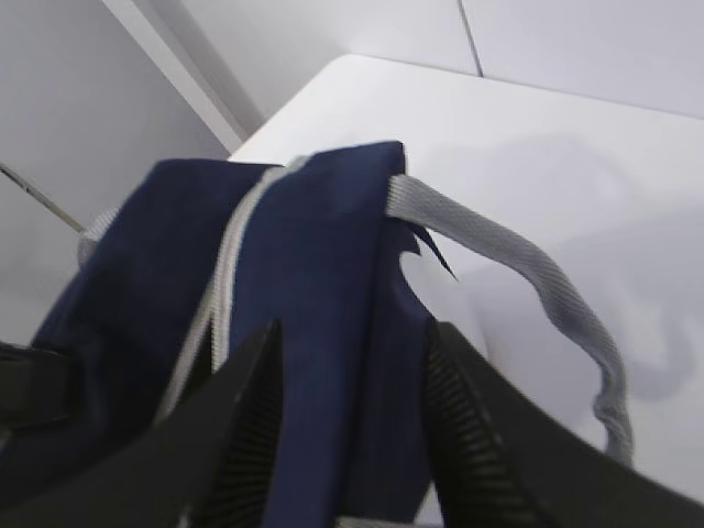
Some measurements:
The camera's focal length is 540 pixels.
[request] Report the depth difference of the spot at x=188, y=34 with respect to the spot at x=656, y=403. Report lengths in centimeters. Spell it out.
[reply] seventy-one centimetres
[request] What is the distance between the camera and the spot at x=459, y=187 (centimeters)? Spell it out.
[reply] forty-nine centimetres
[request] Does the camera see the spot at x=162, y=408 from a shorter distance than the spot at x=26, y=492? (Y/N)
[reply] N
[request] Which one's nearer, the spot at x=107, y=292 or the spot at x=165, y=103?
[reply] the spot at x=107, y=292
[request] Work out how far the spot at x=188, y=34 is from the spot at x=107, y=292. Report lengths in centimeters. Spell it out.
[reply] ninety-two centimetres
